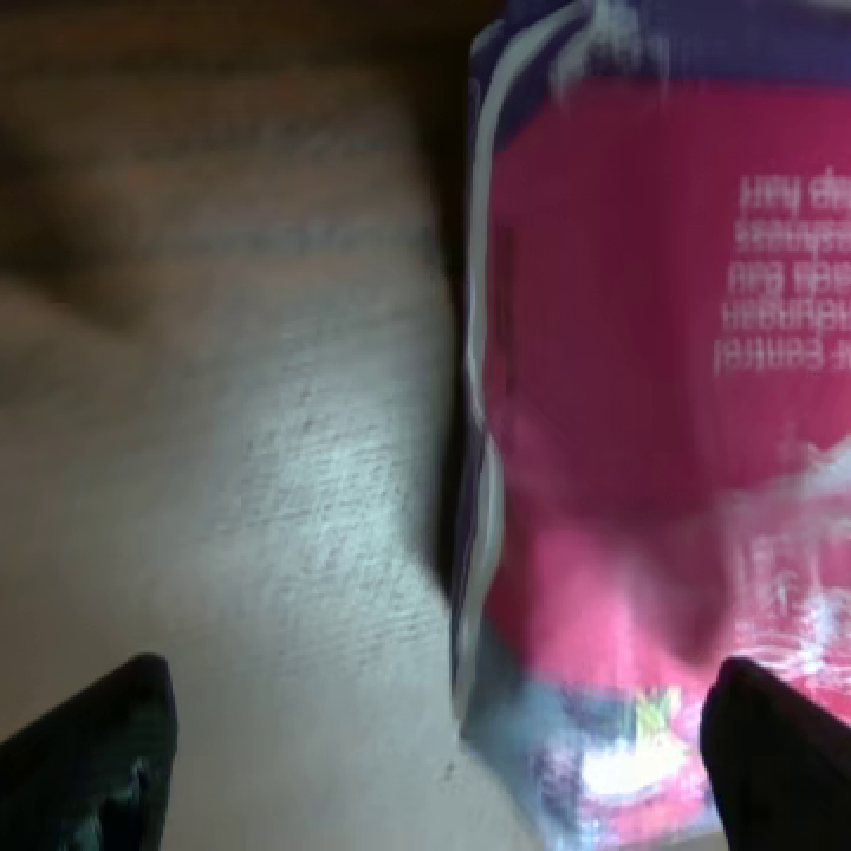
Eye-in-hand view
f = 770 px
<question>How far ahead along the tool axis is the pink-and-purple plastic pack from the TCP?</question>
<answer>roughly 1.1cm</answer>
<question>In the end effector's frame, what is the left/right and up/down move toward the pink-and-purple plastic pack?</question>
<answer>right by 3.6cm, up by 2.4cm</answer>
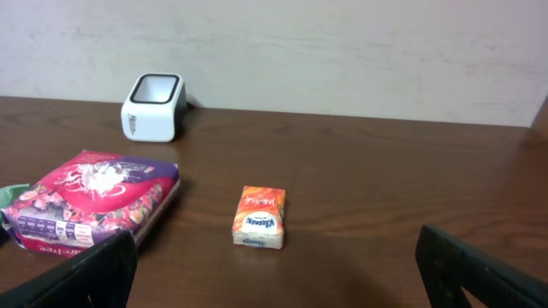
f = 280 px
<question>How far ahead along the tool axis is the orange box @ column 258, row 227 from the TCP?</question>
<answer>roughly 15.7cm</answer>
